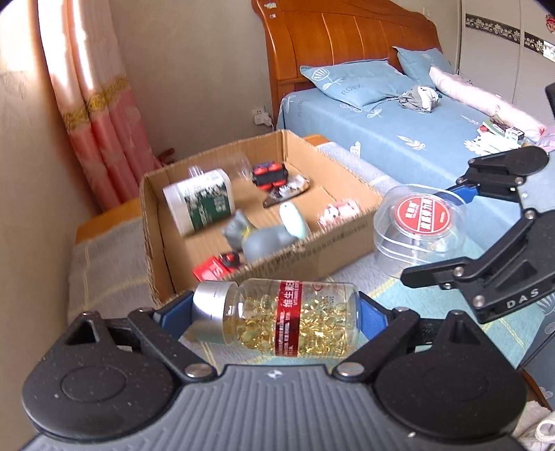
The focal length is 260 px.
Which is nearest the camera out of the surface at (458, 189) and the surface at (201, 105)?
Should be the surface at (458, 189).

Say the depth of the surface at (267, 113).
139.6cm from the camera.

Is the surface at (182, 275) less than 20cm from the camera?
no

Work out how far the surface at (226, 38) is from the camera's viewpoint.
I'd estimate 102.8cm.

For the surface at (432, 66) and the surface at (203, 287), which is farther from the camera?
My answer is the surface at (432, 66).

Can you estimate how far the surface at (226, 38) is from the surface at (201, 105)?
Just about 39.1cm.

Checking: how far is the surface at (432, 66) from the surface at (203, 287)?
Around 202.2cm.

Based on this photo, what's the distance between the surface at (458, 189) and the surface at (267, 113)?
Just about 139.8cm.

